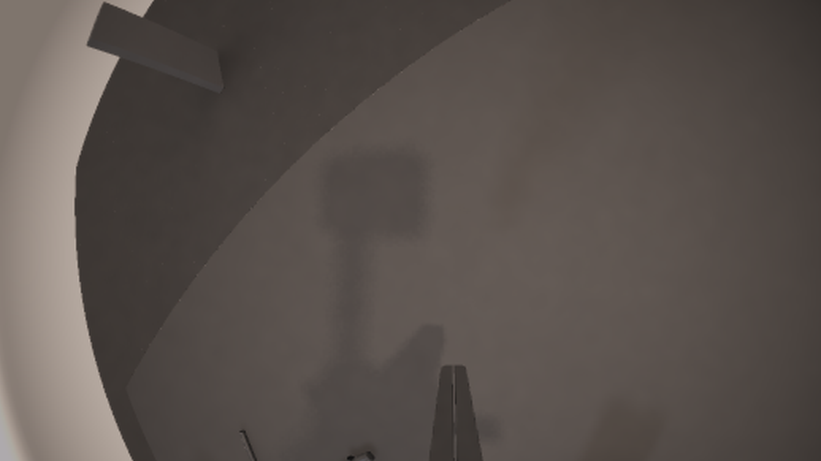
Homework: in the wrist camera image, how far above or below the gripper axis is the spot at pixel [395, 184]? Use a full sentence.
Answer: The up/down move of the end effector in its own frame that lines it up with the spot at pixel [395, 184] is 4.7 centimeters up.
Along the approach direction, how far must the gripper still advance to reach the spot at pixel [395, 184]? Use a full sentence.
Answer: The axial distance from the jaws to the spot at pixel [395, 184] is 8.1 centimeters.
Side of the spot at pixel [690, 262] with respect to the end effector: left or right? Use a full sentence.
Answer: In this image, the spot at pixel [690, 262] sits on the gripper's right.
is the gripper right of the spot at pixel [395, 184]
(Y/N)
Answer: Y.
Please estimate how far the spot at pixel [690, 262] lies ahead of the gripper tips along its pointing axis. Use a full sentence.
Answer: The axial distance from the jaws to the spot at pixel [690, 262] is 2.3 centimeters.
